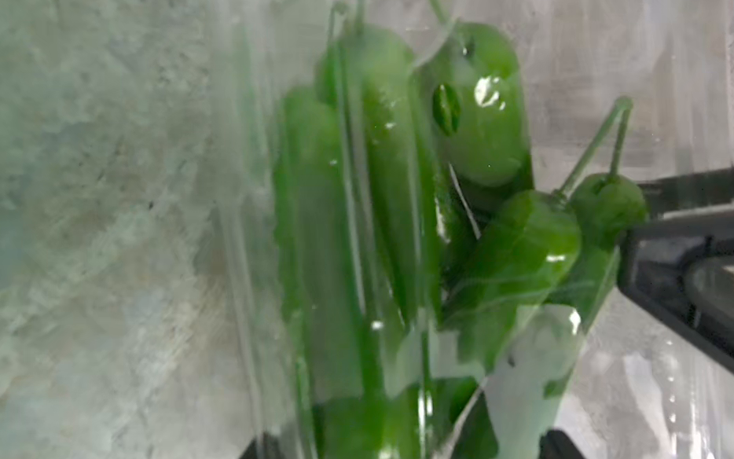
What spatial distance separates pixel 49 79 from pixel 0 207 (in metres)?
0.03

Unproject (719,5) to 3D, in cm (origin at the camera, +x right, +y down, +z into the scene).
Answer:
(16.6, -9.8, 22.3)

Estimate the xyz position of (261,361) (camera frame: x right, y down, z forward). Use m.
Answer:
(-0.028, 0.033, 0.154)

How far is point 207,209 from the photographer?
0.468 feet

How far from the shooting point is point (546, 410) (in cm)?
12.1

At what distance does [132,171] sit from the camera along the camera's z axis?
0.13 meters

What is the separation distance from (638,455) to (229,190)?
0.20m

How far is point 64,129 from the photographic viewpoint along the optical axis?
12.7cm

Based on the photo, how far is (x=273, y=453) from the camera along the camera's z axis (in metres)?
0.09

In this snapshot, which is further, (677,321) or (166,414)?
(166,414)

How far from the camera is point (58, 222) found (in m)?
0.13

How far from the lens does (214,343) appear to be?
14.9 cm

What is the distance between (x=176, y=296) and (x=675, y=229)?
0.393 ft

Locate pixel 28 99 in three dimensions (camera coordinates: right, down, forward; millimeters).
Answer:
(-75, -28, 123)

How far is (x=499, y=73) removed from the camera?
0.12 meters

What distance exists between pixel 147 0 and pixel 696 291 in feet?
0.46

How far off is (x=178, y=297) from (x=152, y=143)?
0.04 m

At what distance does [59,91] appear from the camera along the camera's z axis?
0.12 metres
